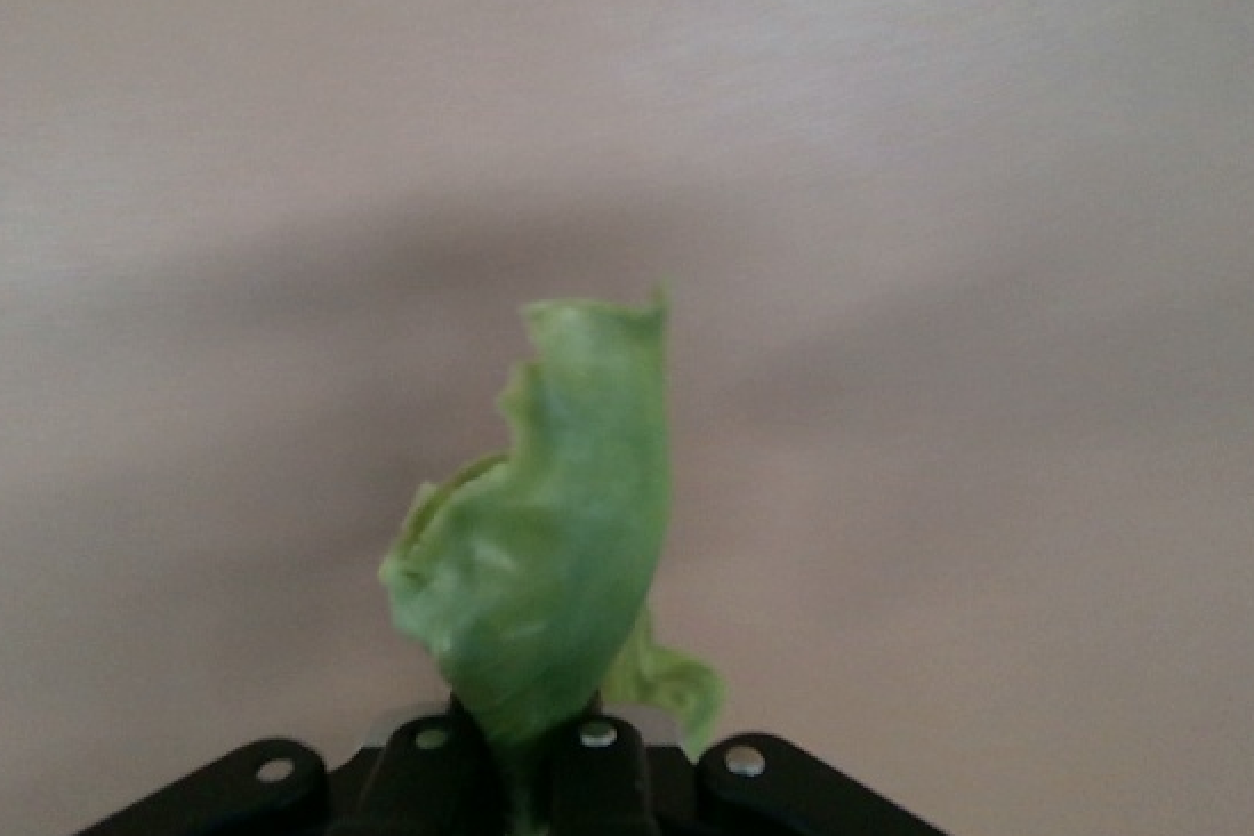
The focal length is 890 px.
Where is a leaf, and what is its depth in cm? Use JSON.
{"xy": [542, 517], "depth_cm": 12.0}
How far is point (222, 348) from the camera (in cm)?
27.9
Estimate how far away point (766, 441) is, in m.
0.274
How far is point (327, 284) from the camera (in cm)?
27.3
